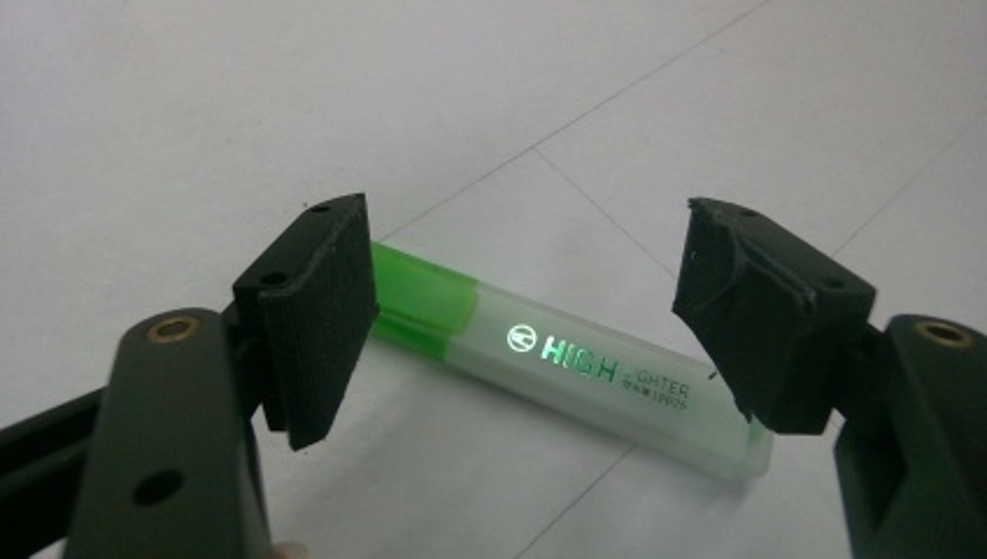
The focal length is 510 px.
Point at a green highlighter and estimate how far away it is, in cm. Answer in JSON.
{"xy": [559, 359], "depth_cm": 12.5}
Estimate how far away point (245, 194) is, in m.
0.167
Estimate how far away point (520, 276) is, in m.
0.154
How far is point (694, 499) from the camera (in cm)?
12.4
